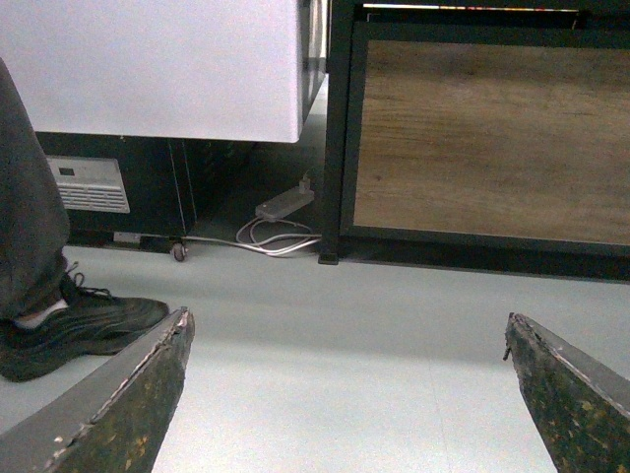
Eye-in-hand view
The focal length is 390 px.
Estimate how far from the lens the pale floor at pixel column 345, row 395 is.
0.689 m
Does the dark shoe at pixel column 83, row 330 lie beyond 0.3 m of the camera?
Yes
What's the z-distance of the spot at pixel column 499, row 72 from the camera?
0.714 m
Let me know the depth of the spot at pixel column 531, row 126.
0.762 m
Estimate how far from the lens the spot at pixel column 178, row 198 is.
0.921 m
